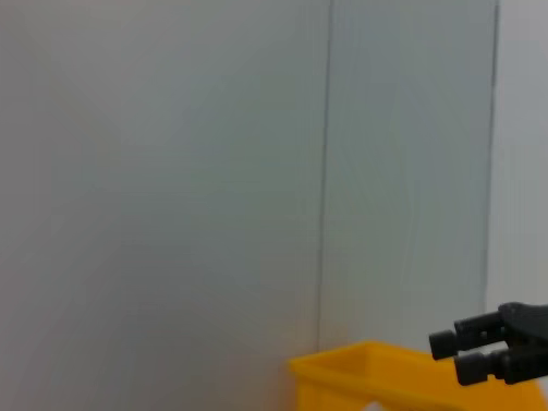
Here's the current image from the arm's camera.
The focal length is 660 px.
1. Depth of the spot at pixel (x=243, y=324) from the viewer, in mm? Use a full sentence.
Along the camera's viewing axis, the spot at pixel (x=243, y=324) is 608mm out.
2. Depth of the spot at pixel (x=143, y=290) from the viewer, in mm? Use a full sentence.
Along the camera's viewing axis, the spot at pixel (x=143, y=290) is 518mm out.
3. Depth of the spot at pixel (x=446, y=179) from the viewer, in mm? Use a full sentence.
Along the camera's viewing axis, the spot at pixel (x=446, y=179) is 898mm out.
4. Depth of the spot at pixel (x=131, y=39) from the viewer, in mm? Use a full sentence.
Along the camera's viewing axis, the spot at pixel (x=131, y=39) is 496mm out.
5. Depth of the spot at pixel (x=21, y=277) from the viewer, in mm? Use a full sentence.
Along the camera's viewing axis, the spot at pixel (x=21, y=277) is 439mm out.
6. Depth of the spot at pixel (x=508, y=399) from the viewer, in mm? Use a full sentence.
Along the camera's viewing axis, the spot at pixel (x=508, y=399) is 640mm out.
